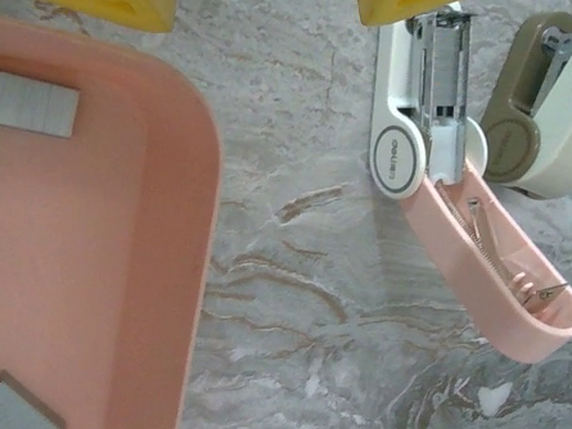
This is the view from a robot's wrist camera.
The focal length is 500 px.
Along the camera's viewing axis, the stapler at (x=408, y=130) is 14.8 cm out.
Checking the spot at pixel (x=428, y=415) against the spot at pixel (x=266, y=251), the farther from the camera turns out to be the spot at pixel (x=428, y=415).
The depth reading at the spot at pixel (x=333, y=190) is 16.7 cm.
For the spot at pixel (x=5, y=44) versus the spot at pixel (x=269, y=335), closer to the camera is the spot at pixel (x=5, y=44).
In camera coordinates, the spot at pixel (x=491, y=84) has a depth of 18.3 cm.
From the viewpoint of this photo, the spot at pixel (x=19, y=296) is 13.1 cm away.
